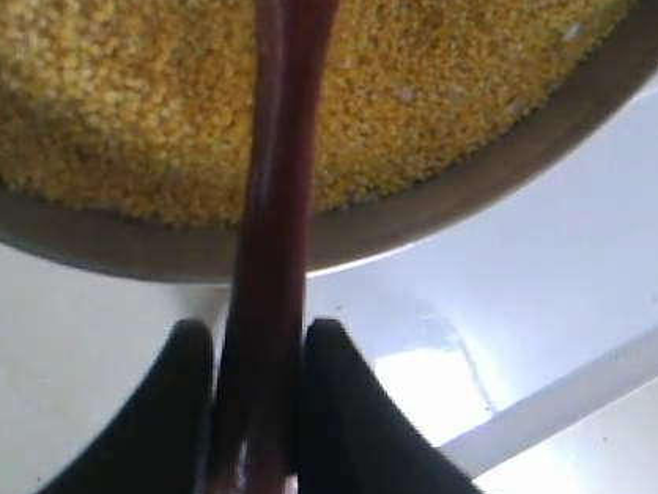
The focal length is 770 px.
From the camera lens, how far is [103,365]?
0.778 feet

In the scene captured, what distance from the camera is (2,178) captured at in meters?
0.115

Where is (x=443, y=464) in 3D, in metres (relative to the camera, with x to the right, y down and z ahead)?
(0.011, 0.022, 0.083)

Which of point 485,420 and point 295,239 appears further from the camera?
point 485,420

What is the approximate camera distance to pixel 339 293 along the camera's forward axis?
0.864 feet

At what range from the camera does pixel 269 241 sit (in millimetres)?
103

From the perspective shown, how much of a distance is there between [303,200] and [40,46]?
0.135ft

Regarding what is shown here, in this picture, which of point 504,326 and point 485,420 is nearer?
point 504,326

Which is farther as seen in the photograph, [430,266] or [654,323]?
[654,323]

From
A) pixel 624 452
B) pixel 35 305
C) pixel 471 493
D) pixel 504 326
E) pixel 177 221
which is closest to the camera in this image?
pixel 471 493

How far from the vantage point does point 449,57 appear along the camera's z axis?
0.138 meters

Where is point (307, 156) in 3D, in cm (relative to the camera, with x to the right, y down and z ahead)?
(-0.3, -1.2, 10.4)

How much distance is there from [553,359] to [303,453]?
0.276 metres

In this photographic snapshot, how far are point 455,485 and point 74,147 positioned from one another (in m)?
0.074

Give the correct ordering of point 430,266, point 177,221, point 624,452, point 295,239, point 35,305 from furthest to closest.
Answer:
1. point 624,452
2. point 430,266
3. point 35,305
4. point 177,221
5. point 295,239

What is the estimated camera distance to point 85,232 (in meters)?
0.122

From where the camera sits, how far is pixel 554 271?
1.036 feet

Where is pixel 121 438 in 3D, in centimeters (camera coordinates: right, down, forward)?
(-2.2, 2.0, 8.4)

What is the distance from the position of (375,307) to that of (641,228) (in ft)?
0.394

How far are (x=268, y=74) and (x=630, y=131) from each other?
21.0cm

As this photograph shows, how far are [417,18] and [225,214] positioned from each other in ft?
0.160

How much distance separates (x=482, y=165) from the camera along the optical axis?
15.0 centimetres

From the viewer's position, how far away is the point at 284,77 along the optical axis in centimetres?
10.1
